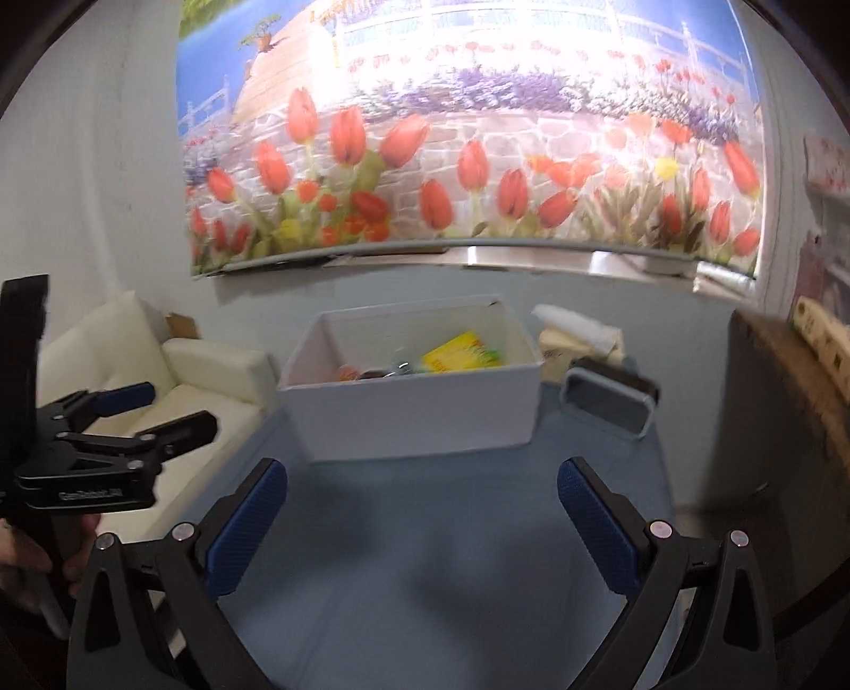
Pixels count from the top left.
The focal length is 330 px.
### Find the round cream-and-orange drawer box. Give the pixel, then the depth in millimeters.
There isn't a round cream-and-orange drawer box in this view.

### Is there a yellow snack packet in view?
yes

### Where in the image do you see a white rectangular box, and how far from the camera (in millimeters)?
419,409, 347 millimeters

